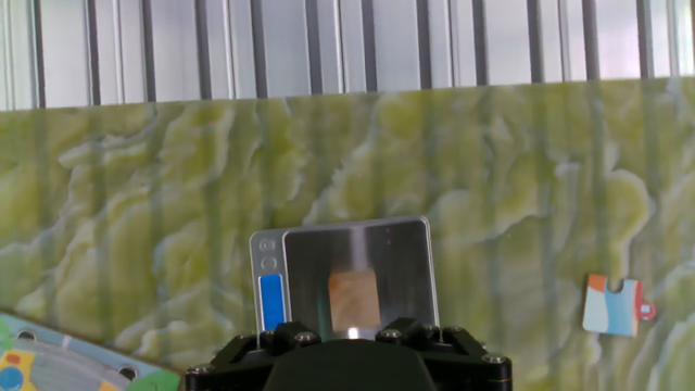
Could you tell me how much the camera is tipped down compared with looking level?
89 deg
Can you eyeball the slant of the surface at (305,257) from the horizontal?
3 deg
